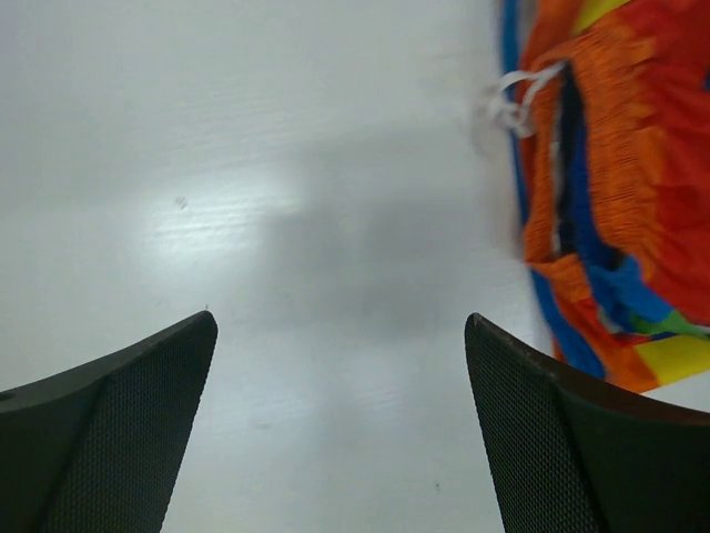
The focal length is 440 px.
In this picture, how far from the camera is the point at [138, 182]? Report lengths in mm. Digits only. 285
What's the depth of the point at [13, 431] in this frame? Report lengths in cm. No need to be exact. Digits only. 6
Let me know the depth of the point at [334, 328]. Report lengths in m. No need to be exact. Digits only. 0.31
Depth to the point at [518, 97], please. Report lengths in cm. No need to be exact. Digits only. 28
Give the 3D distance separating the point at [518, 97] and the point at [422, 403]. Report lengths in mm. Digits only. 224
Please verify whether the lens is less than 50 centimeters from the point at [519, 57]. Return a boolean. true
